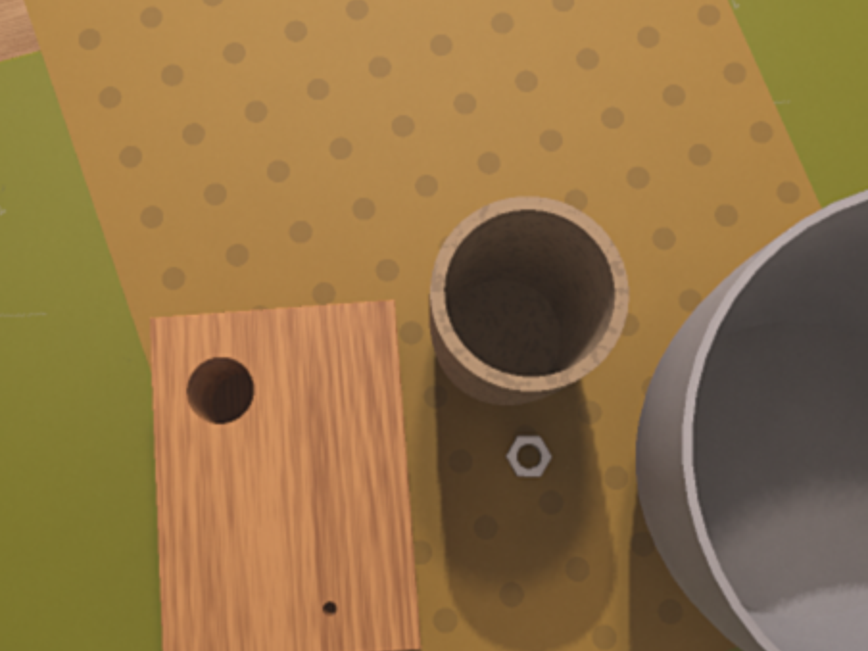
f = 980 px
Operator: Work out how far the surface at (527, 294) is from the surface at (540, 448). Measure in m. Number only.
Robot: 0.07
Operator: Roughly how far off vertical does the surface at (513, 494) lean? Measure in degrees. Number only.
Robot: 90
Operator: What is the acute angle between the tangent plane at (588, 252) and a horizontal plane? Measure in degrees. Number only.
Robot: 89
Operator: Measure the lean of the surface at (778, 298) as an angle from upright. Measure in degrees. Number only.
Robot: 16
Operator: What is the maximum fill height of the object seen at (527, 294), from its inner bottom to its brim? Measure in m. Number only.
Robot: 0.09
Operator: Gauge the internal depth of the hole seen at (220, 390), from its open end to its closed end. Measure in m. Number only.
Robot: 0.05
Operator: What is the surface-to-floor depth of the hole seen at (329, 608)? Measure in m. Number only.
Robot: 0.01
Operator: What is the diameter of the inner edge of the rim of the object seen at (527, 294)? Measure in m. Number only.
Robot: 0.06
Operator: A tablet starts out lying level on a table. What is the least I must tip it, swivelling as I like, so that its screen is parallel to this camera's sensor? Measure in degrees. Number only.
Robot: 10
